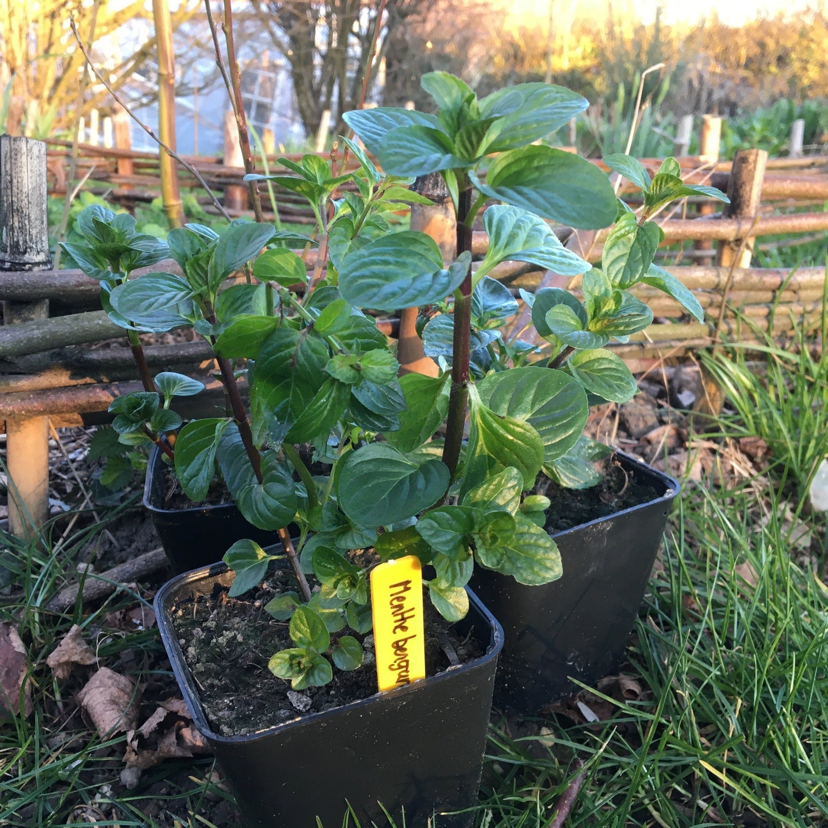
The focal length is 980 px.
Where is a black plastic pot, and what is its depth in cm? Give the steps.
Position in the image: (576, 603)
Edges: (499, 707), (668, 478)
Size in the image = √((668 - 499)² + (707 - 478)²) = 285 px
Actual size ≈ 12.4 cm
Depth = focal length × actual size / size in the image = 980 × 12.4 / 285 = 42.6 cm
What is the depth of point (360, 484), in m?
0.30
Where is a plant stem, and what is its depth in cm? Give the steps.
Position in the image: (460, 344)
Edges: (453, 478), (465, 182)
Size in the image = √((465 - 453)² + (478 - 182)²) = 296 px
Actual size ≈ 9.1 cm
Depth = focal length × actual size / size in the image = 980 × 9.1 / 296 = 30.1 cm
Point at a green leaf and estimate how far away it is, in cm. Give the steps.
Position in the image: (552, 185)
Edges: (470, 174), (614, 205)
Size in the image = √((614 - 470)² + (205 - 174)²) = 147 px
Actual size ≈ 4.0 cm
Depth = focal length × actual size / size in the image = 980 × 4.0 / 147 = 26.7 cm
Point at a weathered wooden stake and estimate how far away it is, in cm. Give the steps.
Position in the image: (733, 251)
Edges: (706, 412), (753, 149)
Size in the image = √((753 - 706)² + (412 - 149)²) = 267 px
Actual size ≈ 18.3 cm
Depth = focal length × actual size / size in the image = 980 × 18.3 / 267 = 67.2 cm
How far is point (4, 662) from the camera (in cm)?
43.5
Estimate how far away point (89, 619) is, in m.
0.46
